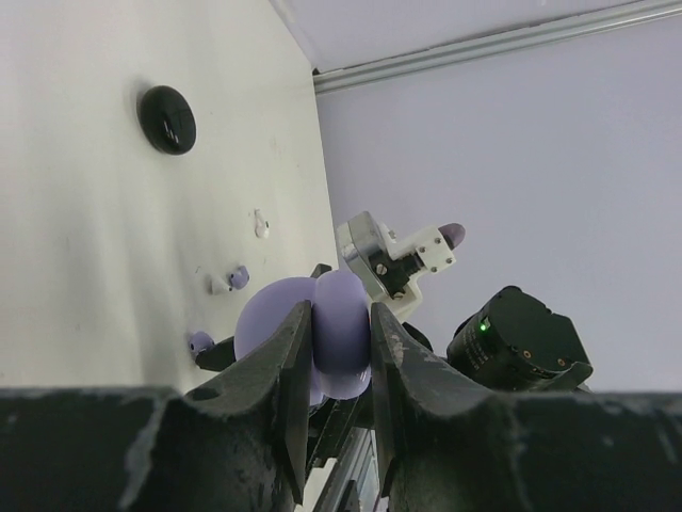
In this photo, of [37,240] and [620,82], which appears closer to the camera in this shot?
[37,240]

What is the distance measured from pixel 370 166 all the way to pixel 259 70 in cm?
38.3

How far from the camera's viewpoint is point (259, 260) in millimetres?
455

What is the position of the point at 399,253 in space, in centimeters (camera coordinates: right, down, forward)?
(2.7, -0.1, 22.0)

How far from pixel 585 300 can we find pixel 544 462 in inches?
35.09

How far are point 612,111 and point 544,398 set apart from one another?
3.078 feet

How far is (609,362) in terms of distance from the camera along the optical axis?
79.4cm

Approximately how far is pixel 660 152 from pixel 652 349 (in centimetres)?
37.1

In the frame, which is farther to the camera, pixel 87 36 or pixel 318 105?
pixel 318 105

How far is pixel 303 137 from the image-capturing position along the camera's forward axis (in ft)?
2.305

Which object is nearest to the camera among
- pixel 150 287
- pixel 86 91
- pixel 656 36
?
pixel 86 91

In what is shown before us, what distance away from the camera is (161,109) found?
0.286 m

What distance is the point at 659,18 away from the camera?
29.88 inches

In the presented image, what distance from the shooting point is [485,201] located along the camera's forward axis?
83.4cm

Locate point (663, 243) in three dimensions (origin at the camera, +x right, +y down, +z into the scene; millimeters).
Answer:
(592, -21, 771)

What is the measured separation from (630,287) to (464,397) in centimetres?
88.3

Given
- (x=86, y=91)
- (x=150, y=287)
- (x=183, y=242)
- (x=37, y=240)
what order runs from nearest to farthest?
(x=37, y=240), (x=86, y=91), (x=150, y=287), (x=183, y=242)

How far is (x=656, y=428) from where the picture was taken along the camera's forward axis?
3.3 cm

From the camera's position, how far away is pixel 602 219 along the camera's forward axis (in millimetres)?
791

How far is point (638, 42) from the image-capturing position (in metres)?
0.772

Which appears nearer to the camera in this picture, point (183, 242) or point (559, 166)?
point (183, 242)

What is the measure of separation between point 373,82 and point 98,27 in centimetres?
68.8

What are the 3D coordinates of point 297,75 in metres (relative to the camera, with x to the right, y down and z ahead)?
(-0.087, -0.312, 0.719)
